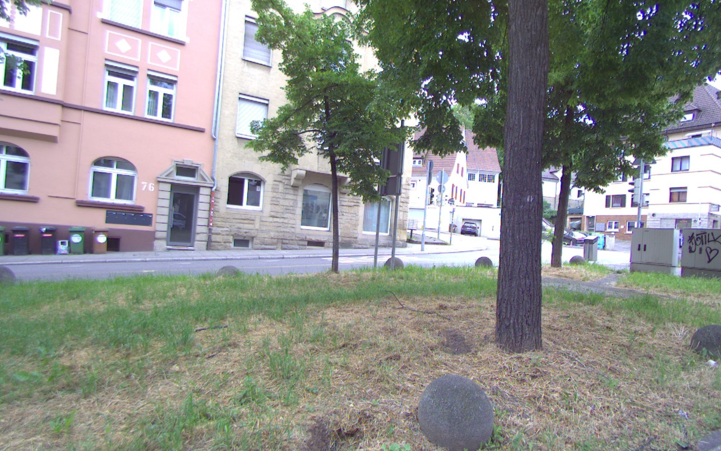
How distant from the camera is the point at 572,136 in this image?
11.2 m

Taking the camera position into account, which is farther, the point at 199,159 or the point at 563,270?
the point at 199,159

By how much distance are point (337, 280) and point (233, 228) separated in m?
11.2

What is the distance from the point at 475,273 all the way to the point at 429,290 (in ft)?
8.45

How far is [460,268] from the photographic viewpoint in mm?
9422

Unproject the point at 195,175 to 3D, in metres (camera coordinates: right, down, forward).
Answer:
(-6.71, -1.94, 16.50)

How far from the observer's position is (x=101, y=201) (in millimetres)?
14952

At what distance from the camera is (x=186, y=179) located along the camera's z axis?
16247mm

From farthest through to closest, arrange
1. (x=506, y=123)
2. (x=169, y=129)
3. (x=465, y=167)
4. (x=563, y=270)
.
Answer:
(x=465, y=167) → (x=169, y=129) → (x=563, y=270) → (x=506, y=123)

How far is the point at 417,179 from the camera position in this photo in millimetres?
47986

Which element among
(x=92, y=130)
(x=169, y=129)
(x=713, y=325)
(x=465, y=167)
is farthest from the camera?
(x=465, y=167)

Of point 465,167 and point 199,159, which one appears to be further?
point 465,167

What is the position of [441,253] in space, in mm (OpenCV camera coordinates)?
(3464, 1166, 17253)

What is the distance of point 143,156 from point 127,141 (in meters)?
0.74

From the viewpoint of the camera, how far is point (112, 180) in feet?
50.4

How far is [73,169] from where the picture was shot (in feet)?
47.7

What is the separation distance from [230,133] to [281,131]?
32.7ft

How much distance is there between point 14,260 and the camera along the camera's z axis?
39.0 ft

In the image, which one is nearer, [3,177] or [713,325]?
[713,325]

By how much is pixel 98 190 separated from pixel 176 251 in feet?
12.9

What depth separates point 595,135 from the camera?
10256 mm

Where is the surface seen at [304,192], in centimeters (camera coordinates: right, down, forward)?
(-270, -154, 1965)

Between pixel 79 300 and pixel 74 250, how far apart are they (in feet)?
35.0
